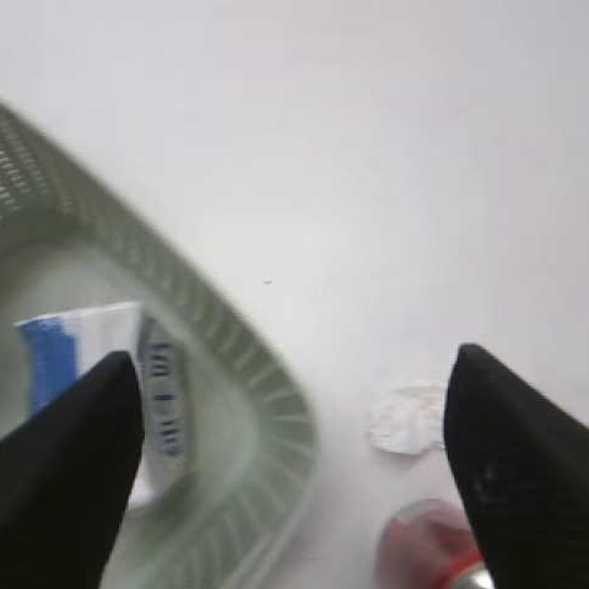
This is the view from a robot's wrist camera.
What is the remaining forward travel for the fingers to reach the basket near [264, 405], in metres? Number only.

0.18

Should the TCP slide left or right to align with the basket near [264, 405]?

left

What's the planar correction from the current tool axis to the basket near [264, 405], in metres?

left: 0.02, down: 0.14

